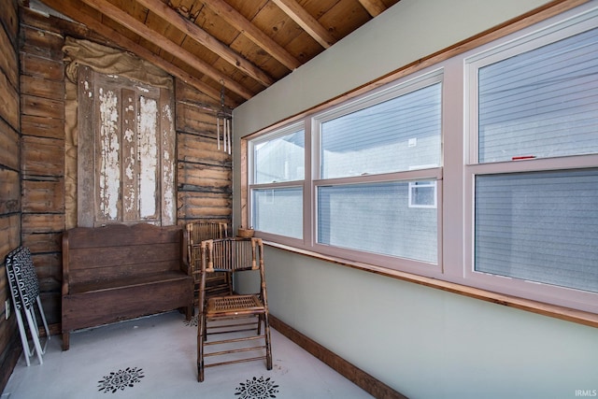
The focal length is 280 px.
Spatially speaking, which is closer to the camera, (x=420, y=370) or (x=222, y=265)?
(x=420, y=370)

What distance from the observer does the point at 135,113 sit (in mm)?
3004

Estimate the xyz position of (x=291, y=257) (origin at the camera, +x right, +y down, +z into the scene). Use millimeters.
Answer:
(-74, 542, 2623)

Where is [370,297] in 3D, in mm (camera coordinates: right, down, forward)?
(476, 653, 1866)

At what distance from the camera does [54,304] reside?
261 centimetres

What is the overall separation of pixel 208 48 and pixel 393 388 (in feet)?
9.77

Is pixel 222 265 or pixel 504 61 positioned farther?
pixel 222 265

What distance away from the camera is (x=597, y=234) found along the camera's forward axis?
1.12 metres

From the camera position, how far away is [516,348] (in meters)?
1.25

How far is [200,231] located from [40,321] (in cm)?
160

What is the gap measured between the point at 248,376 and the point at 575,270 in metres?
2.00

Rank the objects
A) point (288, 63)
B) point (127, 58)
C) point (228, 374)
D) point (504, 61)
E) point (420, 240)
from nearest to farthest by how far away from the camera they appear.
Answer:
point (504, 61), point (420, 240), point (228, 374), point (288, 63), point (127, 58)

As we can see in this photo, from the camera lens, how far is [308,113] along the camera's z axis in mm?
2436

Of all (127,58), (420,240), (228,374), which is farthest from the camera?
(127,58)

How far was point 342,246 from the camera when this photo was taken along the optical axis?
7.20 ft

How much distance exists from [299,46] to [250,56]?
559 millimetres

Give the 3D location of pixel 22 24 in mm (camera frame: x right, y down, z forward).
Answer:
(-2434, -1540, 2473)

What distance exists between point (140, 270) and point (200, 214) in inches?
34.1

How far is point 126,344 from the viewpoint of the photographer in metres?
2.47

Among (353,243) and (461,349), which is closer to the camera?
(461,349)

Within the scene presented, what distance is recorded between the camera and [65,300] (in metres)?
2.30

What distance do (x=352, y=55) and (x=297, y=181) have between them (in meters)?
1.16

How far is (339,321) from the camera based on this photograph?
2086mm
